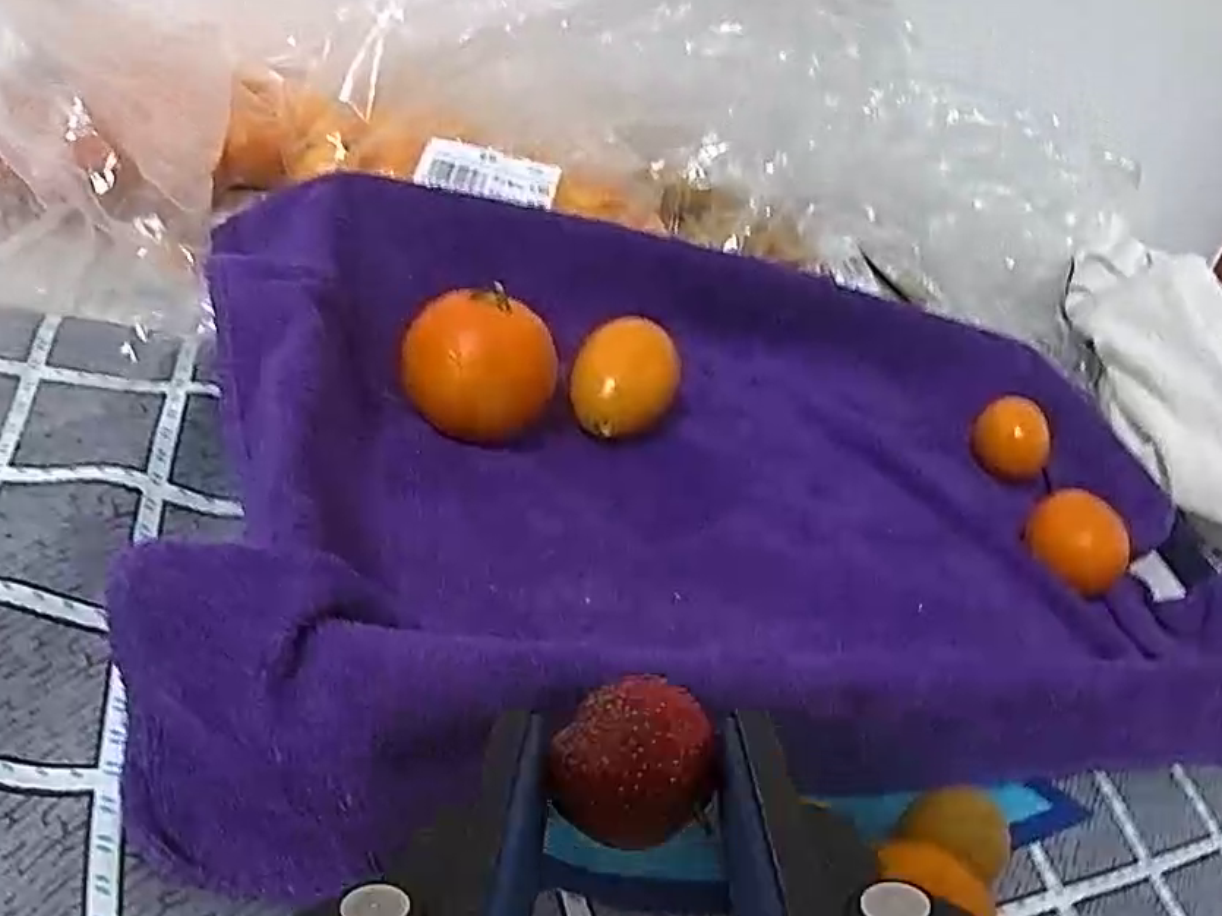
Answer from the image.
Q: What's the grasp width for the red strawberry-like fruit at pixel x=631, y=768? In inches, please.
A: roughly 0.8 in
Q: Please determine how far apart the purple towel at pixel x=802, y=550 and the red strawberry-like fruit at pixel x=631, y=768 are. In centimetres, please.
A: About 16.1 cm, straight-line.
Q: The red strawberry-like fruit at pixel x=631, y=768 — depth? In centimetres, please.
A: Looks like 11.1 cm.
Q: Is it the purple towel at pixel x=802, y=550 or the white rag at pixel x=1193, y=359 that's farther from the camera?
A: The white rag is deeper.
